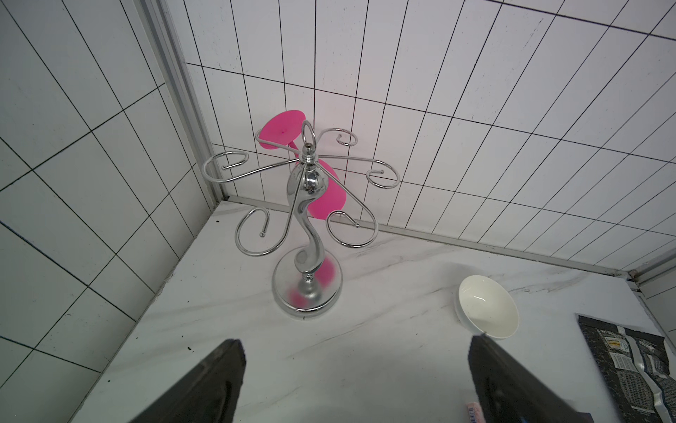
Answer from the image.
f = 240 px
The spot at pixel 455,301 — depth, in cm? 48.6
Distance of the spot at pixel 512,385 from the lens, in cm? 6.7
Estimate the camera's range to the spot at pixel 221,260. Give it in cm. 51.0
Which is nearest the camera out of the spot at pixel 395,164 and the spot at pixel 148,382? spot at pixel 148,382
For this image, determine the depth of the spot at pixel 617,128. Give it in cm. 42.5
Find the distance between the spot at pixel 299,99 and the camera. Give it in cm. 45.6
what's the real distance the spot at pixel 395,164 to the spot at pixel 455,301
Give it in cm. 29.6
